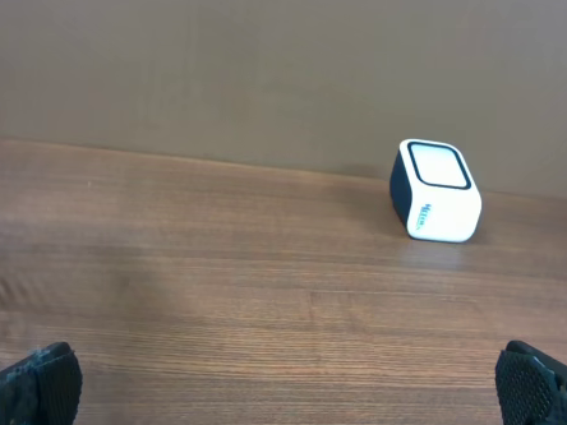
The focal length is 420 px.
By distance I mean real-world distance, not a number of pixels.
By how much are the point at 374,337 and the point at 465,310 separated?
110 mm

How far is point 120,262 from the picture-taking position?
388mm

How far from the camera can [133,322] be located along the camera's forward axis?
32.6cm

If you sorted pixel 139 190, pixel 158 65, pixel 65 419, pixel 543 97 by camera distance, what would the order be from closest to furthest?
pixel 65 419, pixel 139 190, pixel 158 65, pixel 543 97

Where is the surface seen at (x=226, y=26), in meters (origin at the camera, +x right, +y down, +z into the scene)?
(-0.072, -0.238, 0.531)

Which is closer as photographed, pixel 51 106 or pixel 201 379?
pixel 201 379

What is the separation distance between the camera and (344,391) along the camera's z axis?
0.974ft

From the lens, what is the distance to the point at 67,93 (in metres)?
0.565

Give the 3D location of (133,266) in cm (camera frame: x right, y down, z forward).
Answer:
(-13.9, 5.0, 38.6)

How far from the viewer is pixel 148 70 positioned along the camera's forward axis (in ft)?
1.820

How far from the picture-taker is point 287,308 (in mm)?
364

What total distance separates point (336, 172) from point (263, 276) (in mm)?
289

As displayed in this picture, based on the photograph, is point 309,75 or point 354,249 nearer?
point 354,249

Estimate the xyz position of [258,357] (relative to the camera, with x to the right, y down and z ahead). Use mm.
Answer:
(-19, 110, 312)

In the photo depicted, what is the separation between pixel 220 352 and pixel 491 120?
52.5cm

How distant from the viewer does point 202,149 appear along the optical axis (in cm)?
61.3

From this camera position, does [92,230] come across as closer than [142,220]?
Yes

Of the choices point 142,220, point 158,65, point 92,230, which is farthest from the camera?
point 158,65

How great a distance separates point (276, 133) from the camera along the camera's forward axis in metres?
0.606

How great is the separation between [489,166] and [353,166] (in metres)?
0.221

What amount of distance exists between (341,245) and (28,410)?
15.94 inches

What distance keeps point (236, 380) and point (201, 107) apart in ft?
1.316

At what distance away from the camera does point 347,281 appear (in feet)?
1.341
